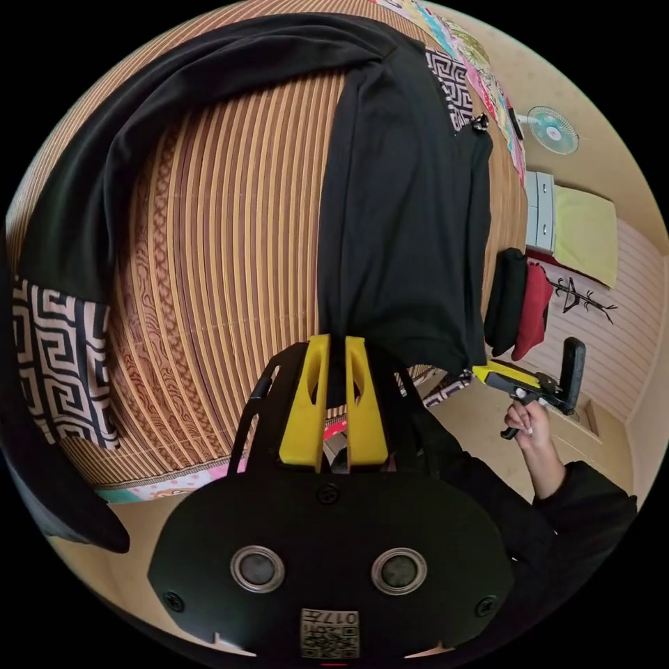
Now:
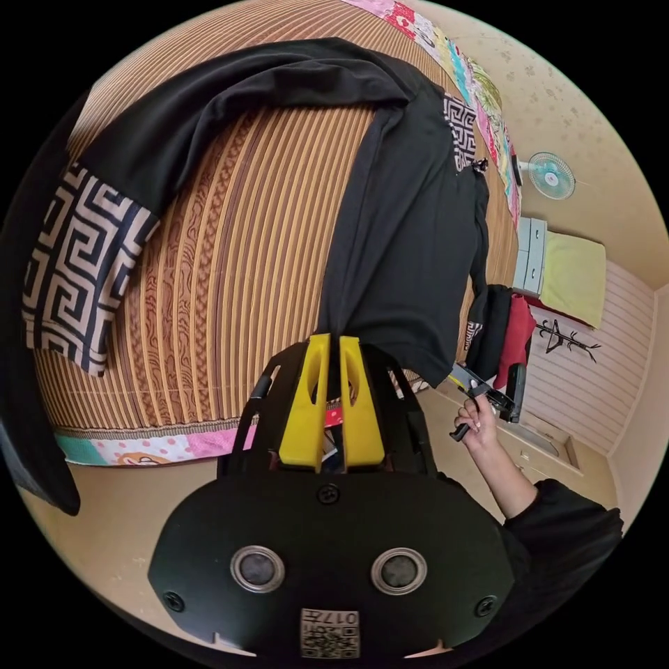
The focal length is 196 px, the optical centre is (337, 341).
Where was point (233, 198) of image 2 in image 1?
[177, 244]
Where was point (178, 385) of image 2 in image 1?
[186, 436]
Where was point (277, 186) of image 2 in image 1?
[227, 209]
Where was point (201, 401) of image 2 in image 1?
[212, 444]
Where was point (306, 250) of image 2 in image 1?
[280, 277]
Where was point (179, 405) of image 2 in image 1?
[193, 451]
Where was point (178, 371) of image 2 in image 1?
[182, 426]
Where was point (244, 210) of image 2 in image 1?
[194, 253]
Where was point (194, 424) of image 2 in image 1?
[211, 461]
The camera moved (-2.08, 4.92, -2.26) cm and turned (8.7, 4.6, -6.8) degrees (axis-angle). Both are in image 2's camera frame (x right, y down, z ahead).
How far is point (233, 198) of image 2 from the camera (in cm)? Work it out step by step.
Match in image 1: (177, 244)
Lens distortion: too large to triangulate
Depth: about 11.2 cm
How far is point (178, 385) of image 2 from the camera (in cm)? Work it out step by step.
Match in image 1: (186, 436)
Lens distortion: too large to triangulate
Depth: about 13.0 cm
